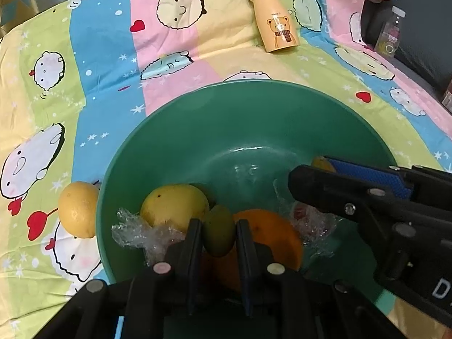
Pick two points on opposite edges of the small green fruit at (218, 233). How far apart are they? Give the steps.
Real size ≈ 2.9 cm
Edges: (217, 204), (220, 257)
Size in pixels = √((220 - 217)² + (257 - 204)²) = 53 px
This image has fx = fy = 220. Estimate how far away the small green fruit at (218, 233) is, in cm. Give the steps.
Distance from the camera = focal length · real size / size in pixels = 220 · 2.9 / 53 = 12.0 cm
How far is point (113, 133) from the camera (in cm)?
27.9
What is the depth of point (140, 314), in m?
0.054
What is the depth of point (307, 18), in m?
0.402
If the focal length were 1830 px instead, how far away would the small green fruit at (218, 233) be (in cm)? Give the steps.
Distance from the camera = focal length · real size / size in pixels = 1830 · 2.9 / 53 = 100.1 cm
